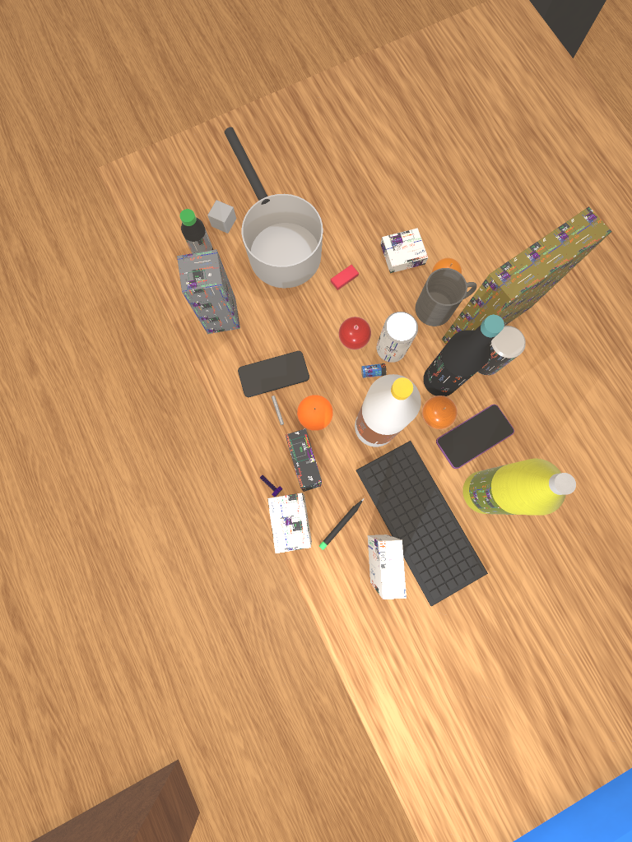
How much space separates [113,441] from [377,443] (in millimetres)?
1262

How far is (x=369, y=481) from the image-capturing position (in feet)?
3.030

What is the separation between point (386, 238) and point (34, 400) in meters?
1.541

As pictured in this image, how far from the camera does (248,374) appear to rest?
0.976 metres

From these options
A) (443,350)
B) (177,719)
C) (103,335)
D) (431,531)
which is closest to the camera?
(443,350)

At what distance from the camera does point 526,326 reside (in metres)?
1.006

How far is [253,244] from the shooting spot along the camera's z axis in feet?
3.414

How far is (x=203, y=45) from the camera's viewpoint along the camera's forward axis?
2139 millimetres

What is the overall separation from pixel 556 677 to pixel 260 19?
111.61 inches

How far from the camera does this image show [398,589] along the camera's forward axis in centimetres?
73.6

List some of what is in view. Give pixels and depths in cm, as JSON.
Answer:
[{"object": "phone", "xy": [273, 373], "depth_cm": 97.7}]

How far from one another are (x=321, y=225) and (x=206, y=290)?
30.0 cm

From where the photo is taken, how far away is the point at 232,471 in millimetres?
1752

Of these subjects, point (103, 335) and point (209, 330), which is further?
point (103, 335)

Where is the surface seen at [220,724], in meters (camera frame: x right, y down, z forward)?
(-0.331, 1.060, 1.582)

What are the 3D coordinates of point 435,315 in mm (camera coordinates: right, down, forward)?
(252, -222, 953)

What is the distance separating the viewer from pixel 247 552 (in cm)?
169.4

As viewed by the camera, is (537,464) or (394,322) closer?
(537,464)
